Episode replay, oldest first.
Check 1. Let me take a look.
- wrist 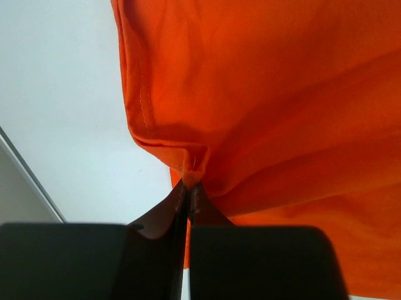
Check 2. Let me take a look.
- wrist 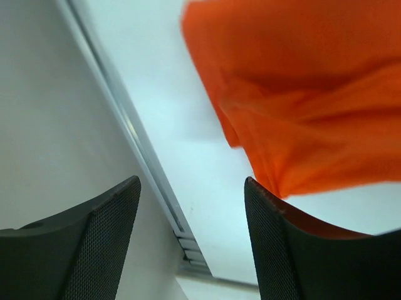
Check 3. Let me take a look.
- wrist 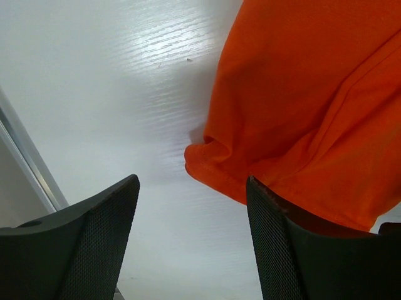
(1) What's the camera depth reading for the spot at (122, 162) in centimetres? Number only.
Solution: 21
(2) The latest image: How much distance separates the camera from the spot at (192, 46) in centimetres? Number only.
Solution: 17
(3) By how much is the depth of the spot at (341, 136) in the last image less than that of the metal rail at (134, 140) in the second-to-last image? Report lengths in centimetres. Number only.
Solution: 11
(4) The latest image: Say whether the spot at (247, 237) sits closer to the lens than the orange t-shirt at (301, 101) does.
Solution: no
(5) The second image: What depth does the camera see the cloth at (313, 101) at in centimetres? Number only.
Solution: 17
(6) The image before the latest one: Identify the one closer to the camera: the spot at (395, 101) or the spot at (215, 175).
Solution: spot at (395, 101)
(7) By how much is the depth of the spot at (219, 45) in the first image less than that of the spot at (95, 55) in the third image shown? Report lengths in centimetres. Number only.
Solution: 3
